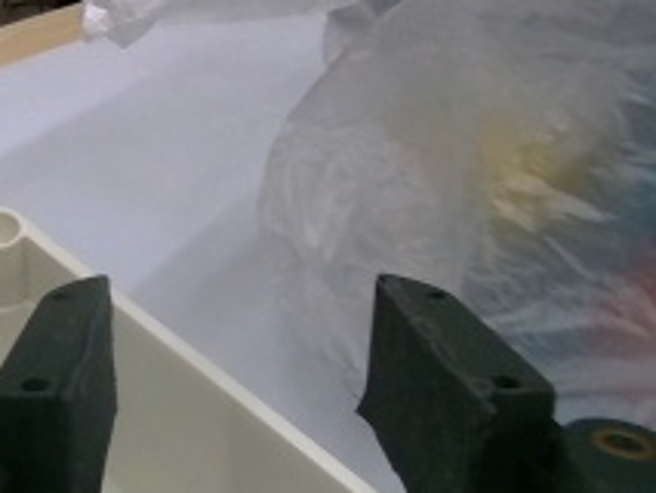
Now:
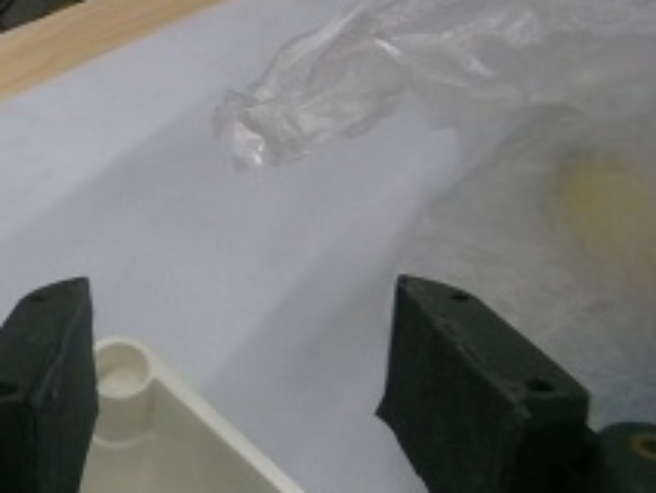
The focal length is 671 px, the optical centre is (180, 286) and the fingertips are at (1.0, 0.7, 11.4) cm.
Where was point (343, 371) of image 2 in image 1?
[244, 297]
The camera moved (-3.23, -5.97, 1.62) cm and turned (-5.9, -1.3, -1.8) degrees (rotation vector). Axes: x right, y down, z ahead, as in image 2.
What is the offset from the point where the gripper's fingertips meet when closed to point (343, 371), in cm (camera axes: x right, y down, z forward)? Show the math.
Same point in image 1: (244, 297)
Lens distortion: small
With the camera's turn undone = (244, 297) rotated by (5.9, 1.3, 1.8) degrees = (260, 230)
Disparity in y = 230 - 371 = -141 px
Pixels from centre = 230 - 286 = -56 px
Depth = (focal length · move down - pixels from centre · move ahead) / disparity = (671 · (-5.97) - (-56) · 1.62) / (-141) = (-4005.87 - (-90.72)) / (-141) = -3915.15 / (-141) = 27.8 cm
Right of the camera = (x - centre x) · depth / focal length = (343 - 180) · 27.8 / 671 = 6.8 cm
Down from the camera = (y - centre y) · depth / focal length = (371 - 286) · 27.8 / 671 = 3.5 cm
From the fingertips = (right, down, depth) - fingertips = (6.8, 3.5, 27.8) - (1.0, 0.7, 11.4) = (5.8, 2.8, 16.4) cm
Would closing now pinch that exact spot? no
